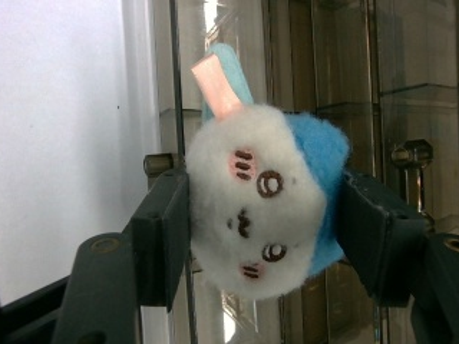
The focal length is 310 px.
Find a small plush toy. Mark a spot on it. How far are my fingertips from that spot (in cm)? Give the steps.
Where the fingertips would meet: pixel (262, 189), depth ≈ 11.2 cm
Small plush toy: pixel (266, 156), depth ≈ 7.8 cm
Forward = object depth − fingertip depth = 7.8 − 11.2 = -3.4 cm
Right of the fingertips ≈ -0.2 cm
Down from the fingertips ≈ -1.0 cm
Total distance = √(forward² + right² + down²) = √((-3.4)² + (-0.2)² + (-1.0)²) = 3.5 cm
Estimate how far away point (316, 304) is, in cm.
17.0
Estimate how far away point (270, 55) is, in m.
0.178
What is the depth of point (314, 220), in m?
0.079
